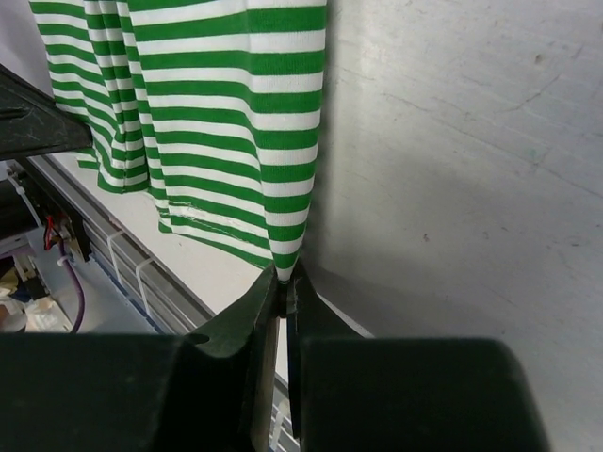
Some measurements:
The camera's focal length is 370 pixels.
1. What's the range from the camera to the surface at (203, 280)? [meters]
0.221
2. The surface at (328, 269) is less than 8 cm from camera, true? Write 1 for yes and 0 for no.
0
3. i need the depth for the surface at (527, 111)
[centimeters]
7.3
